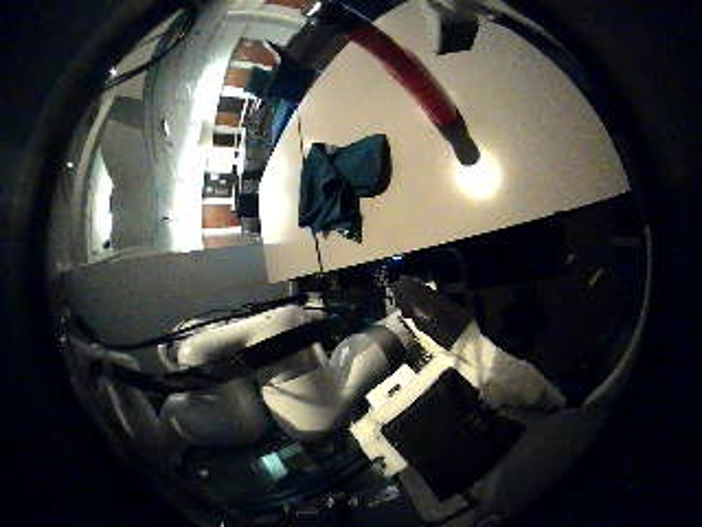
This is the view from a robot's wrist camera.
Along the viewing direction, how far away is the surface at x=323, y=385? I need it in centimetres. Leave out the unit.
15.1
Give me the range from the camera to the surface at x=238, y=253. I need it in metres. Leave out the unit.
1.937
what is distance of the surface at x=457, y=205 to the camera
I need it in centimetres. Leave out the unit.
23.4
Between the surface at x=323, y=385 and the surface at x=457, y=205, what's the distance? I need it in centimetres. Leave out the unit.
31.3
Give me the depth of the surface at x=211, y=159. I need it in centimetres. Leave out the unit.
368.2
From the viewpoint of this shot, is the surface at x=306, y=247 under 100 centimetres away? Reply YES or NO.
YES.
